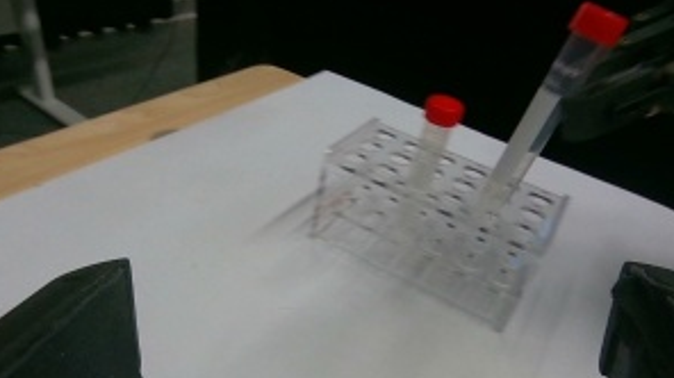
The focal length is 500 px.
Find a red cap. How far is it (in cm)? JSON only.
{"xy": [595, 23], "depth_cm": 20.5}
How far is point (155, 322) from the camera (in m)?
0.294
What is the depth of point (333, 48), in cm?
130.4
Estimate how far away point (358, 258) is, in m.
0.369
